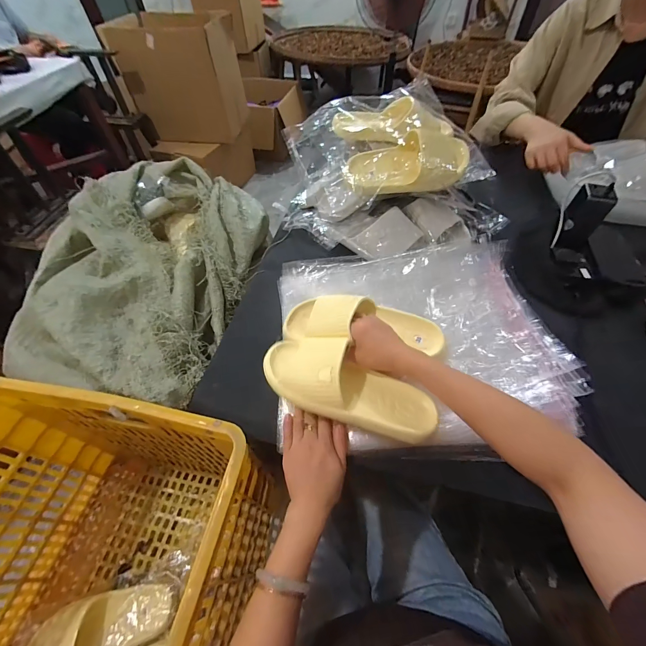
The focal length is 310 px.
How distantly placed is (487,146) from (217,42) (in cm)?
183.2

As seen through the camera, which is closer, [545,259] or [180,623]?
[180,623]

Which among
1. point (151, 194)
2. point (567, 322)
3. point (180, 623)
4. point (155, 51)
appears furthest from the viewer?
point (155, 51)

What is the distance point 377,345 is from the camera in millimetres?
419

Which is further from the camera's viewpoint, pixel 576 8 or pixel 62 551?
pixel 576 8

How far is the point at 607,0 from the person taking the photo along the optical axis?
0.829 m

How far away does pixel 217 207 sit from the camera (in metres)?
0.674

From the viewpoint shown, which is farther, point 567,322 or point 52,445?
point 52,445

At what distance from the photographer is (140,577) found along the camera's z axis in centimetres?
63.4

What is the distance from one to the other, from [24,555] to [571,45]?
71.16 inches

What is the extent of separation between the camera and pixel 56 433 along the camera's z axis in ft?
2.026

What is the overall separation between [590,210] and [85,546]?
1.237 meters

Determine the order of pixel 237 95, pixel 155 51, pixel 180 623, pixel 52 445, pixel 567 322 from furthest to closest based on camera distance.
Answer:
pixel 237 95 > pixel 155 51 > pixel 52 445 > pixel 567 322 > pixel 180 623

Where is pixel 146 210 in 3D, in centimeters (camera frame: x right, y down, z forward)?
(-44.4, -28.4, 77.2)

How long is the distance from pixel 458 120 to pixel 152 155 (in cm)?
225.7

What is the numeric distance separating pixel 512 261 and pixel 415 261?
0.257 meters

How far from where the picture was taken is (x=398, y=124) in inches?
23.98

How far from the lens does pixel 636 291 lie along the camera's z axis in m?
0.566

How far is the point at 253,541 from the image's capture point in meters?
0.532

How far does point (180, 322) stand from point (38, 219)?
1.244 metres

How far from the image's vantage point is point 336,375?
0.389 m

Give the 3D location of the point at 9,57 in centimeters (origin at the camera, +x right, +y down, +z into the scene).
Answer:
(-138.4, -117.3, 135.1)

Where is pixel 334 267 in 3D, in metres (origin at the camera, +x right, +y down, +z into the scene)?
(0.021, -0.099, 0.547)
